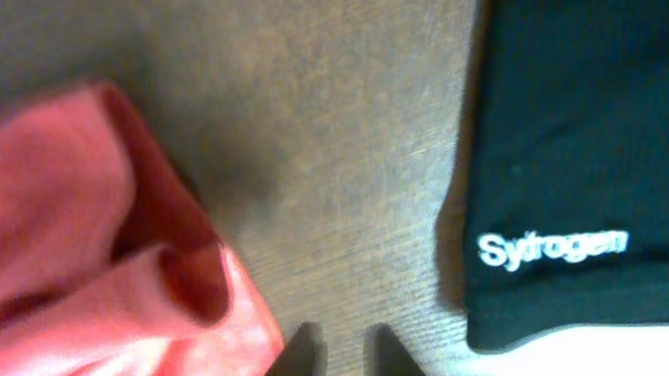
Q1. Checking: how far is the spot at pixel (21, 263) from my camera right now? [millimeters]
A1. 115 millimeters

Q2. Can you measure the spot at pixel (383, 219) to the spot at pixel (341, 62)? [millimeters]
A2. 50 millimeters

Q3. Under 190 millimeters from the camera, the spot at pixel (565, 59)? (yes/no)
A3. Yes

